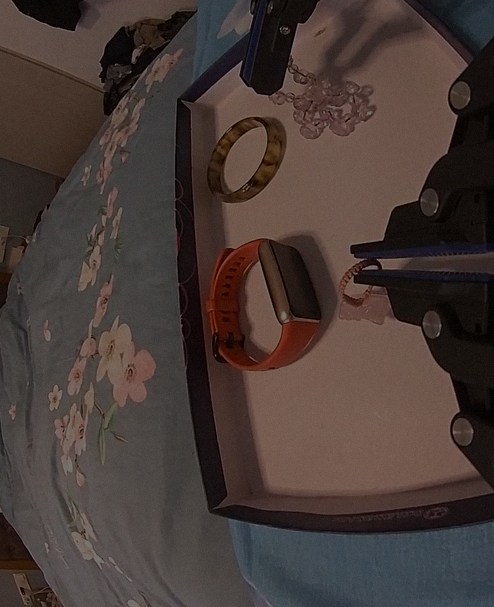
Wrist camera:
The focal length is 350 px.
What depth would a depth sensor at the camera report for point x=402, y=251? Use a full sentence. The distance between the camera and point x=402, y=251 comes out to 9.0 centimetres.
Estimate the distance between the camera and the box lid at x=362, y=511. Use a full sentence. The box lid at x=362, y=511 appears at a camera distance of 11.8 centimetres.
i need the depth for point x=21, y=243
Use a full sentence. From the viewpoint of this photo, point x=21, y=243 is 194.3 centimetres away.
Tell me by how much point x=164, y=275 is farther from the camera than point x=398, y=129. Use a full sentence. Depth-wise, point x=164, y=275 exceeds point x=398, y=129 by 25.8 centimetres.
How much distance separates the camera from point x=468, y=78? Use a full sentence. Point x=468, y=78 is at a depth of 5.3 centimetres.
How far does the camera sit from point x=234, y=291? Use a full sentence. Measured from the camera, point x=234, y=291 is 19.8 centimetres away.
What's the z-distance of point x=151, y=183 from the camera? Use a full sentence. The depth of point x=151, y=183 is 49.0 centimetres.
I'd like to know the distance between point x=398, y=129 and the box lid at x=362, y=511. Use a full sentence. distance from point x=398, y=129 to the box lid at x=362, y=511 is roughly 17.5 centimetres
